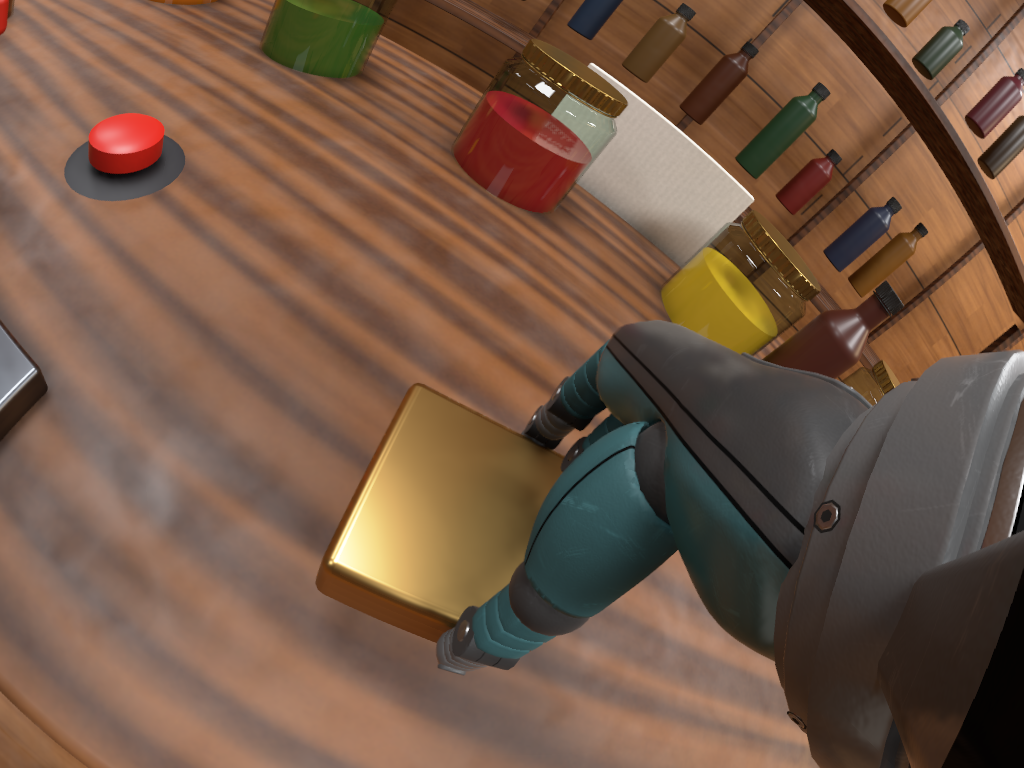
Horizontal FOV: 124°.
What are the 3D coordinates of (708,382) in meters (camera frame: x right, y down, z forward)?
(0.036, 0.000, 0.081)

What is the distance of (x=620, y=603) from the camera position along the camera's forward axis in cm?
29.6

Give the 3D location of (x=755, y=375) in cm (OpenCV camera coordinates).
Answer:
(4.2, -0.1, 7.5)

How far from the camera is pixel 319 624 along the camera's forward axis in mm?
195

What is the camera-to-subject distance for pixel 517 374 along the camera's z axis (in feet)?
1.21

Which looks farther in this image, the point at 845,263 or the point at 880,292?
the point at 845,263

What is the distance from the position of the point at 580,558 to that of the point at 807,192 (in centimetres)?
155.3

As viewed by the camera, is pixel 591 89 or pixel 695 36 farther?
pixel 695 36

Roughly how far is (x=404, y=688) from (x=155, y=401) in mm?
198

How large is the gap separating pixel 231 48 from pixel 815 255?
2309 mm

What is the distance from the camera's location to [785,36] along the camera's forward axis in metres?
1.31

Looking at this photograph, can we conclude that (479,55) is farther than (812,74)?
Yes

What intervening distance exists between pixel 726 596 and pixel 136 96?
22.30 inches

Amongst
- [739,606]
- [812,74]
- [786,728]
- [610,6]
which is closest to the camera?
[739,606]

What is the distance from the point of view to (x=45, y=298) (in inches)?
7.19

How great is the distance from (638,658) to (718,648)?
9.5cm

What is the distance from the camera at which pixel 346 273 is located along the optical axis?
33.0 cm

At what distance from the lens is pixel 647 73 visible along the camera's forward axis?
1049 mm

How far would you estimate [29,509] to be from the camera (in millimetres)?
134

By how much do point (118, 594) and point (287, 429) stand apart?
13.0 cm

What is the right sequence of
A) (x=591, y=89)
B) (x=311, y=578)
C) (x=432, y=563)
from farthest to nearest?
(x=591, y=89), (x=311, y=578), (x=432, y=563)

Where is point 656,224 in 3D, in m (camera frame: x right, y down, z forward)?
(0.229, -0.253, 0.696)

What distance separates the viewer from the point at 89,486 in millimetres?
161
